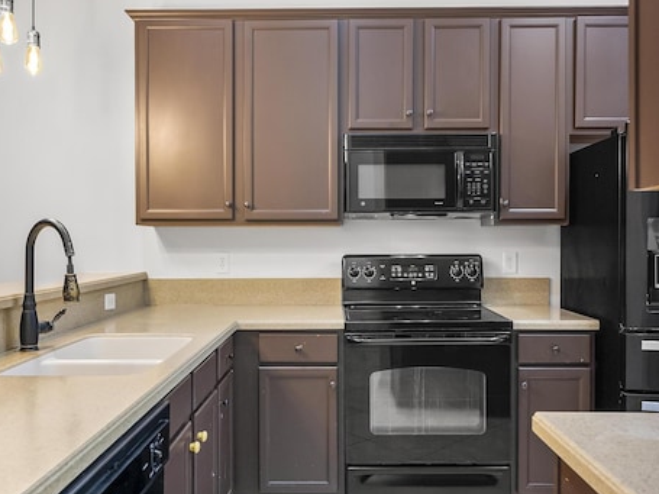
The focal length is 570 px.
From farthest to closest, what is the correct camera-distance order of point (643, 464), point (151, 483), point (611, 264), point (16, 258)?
point (16, 258) → point (611, 264) → point (151, 483) → point (643, 464)

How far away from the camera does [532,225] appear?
3025 millimetres

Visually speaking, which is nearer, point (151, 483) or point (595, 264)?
point (151, 483)

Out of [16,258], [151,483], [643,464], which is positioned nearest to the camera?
[643,464]

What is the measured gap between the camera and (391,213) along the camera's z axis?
2.86 meters

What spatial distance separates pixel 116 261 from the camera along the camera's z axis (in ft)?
10.4

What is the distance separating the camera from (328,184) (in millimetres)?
2850

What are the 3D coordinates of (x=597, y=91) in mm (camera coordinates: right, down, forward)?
(1309, -757, 2851)

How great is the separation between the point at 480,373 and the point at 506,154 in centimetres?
108

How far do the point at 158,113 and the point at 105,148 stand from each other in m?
0.53

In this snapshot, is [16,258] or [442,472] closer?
[442,472]

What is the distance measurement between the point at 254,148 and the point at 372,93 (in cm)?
65

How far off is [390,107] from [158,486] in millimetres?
2077

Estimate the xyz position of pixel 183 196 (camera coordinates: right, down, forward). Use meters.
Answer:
(-0.73, -0.25, 2.86)

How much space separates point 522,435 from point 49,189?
2.75 m

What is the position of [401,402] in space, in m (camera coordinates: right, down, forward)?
(0.32, 0.69, 2.56)

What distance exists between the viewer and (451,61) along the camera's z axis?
2.85 meters

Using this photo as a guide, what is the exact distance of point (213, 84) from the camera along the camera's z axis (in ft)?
9.34

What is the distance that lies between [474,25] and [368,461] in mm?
2135

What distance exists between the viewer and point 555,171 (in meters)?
2.87

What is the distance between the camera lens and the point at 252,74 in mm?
2842

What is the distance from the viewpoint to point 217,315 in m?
2.75

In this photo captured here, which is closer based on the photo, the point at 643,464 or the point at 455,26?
the point at 643,464
